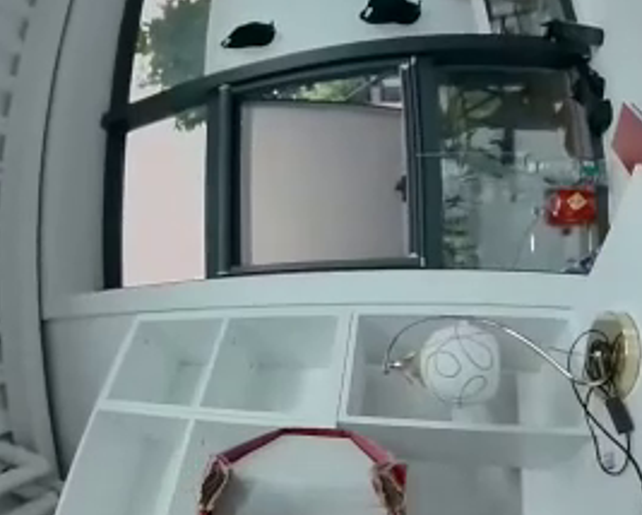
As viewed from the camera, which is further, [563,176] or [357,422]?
[563,176]

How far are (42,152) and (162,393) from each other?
1.500m

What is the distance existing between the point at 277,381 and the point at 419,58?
153.7 centimetres

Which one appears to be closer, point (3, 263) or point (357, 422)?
point (357, 422)

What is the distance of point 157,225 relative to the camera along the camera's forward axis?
1935 mm

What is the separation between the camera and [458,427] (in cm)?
62.6

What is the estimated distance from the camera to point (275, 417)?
28.53 inches

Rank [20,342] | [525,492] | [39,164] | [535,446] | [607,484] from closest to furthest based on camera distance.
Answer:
[607,484], [535,446], [525,492], [20,342], [39,164]

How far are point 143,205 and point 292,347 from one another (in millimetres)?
1443

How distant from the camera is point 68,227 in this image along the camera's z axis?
5.689 ft

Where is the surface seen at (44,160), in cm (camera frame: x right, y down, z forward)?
(-138.0, -58.7, 165.2)

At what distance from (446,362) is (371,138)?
1513 millimetres

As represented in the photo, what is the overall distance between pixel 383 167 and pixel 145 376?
4.600 ft

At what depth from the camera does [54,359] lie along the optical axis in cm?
150.8

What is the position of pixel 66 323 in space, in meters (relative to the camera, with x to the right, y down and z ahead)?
(-1.226, 0.250, 1.517)

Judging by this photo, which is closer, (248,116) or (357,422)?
(357,422)

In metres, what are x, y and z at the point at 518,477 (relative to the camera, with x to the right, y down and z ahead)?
(0.520, 0.521, 0.750)

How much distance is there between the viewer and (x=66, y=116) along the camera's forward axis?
5.862 feet

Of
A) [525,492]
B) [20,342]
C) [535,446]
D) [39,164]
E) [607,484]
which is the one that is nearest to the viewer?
[607,484]

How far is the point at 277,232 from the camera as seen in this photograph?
6.007ft

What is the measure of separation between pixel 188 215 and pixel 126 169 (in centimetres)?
58.5

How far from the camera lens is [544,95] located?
1.663m

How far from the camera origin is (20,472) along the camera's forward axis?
1.031 meters
